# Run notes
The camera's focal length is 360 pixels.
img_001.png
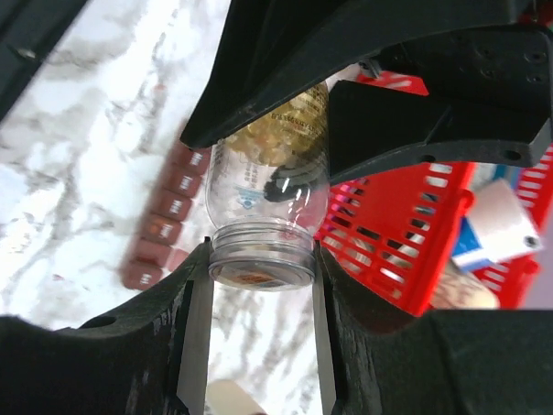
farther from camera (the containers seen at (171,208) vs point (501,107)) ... containers seen at (171,208)
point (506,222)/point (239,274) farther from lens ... point (506,222)
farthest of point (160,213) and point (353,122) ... point (160,213)
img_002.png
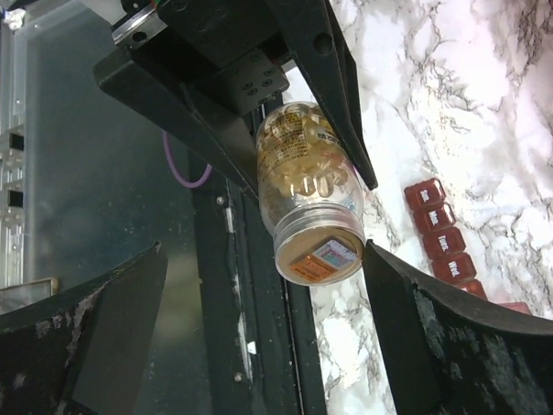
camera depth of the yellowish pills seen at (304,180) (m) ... 0.158
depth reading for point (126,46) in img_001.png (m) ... 0.350
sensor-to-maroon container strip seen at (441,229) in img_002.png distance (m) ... 0.384
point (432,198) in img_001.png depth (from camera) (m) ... 0.379
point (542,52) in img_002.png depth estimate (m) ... 0.390
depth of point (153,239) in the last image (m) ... 0.555
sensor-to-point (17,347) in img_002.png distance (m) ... 0.063
